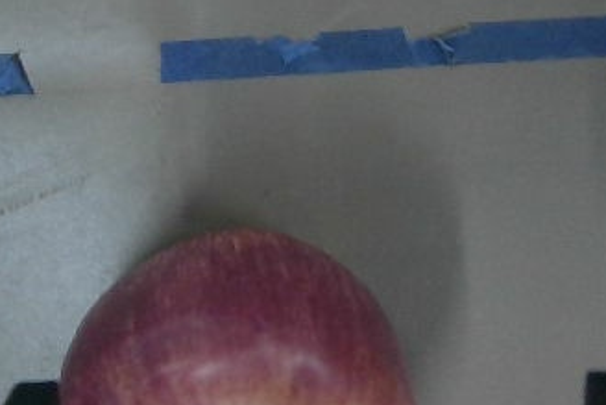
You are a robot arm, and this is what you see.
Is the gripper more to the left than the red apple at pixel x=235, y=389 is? Nope.
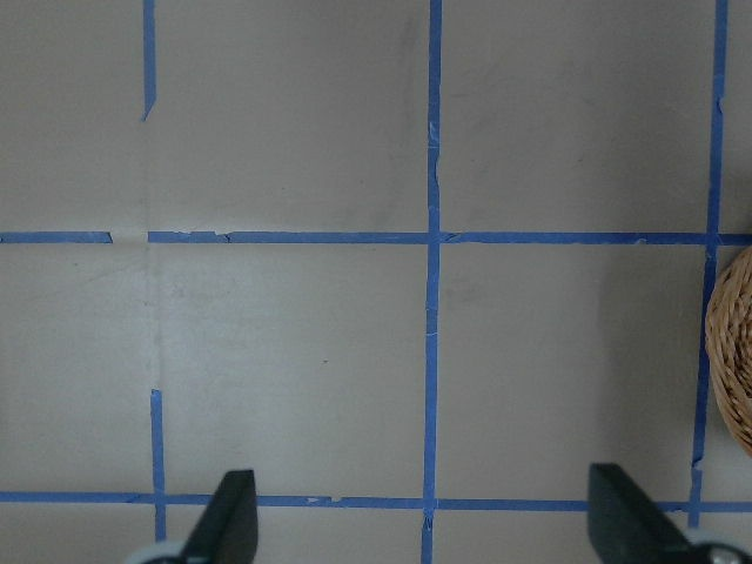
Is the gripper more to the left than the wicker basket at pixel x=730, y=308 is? Yep.
